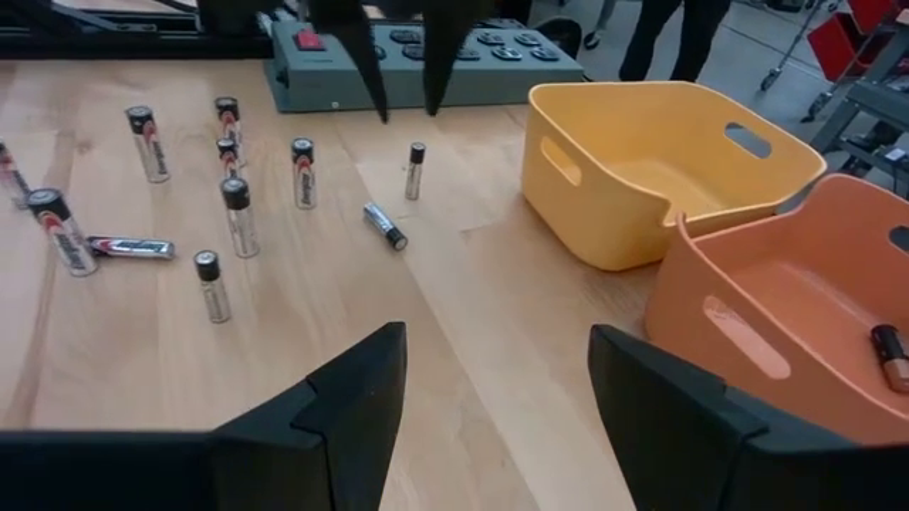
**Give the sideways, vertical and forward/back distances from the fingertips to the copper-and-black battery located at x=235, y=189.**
left by 12.9 centimetres / up by 0.4 centimetres / forward by 14.5 centimetres

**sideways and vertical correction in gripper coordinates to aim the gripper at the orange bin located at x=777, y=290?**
right by 22.1 centimetres / down by 8.3 centimetres

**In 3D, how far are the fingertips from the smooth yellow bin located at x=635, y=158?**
37.7 centimetres

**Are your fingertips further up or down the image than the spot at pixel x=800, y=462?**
up

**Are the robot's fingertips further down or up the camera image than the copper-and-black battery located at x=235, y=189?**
down

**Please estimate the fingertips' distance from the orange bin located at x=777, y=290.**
31.4 centimetres

